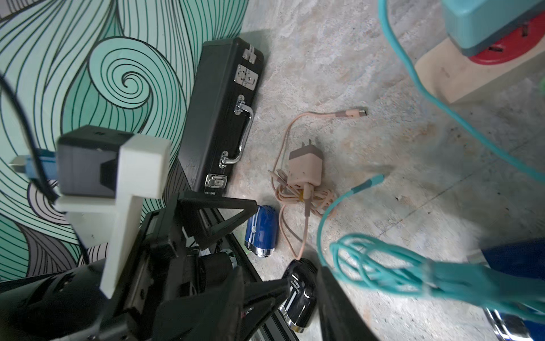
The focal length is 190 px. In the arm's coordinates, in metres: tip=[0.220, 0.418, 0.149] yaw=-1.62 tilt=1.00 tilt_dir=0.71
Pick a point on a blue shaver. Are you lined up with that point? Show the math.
Blue shaver: pixel (260, 229)
Going straight down, the gripper lands at: (381, 244)
Offset right in the image ≈ -0.159 m
Offset up in the image ≈ 0.002 m
Image right, in the arm's axes = (cos(yaw), sin(yaw)) = (cos(-1.62), sin(-1.62)) = (-0.049, -0.999)
Image up, in the arm's axes = (-sin(yaw), cos(yaw)) = (0.999, -0.049)
Move = offset right × image right + offset up × image up = -0.159 × (-0.049, -0.999) + 0.002 × (0.999, -0.049) = (0.010, 0.159) m
Target = tip + move = (0.220, 0.418) + (0.010, 0.159) = (0.230, 0.577) m
Distance to move = √(0.010² + 0.159²) = 0.159 m
Lined up (within 0.02 m)? 0.159 ≥ 0.02, so no
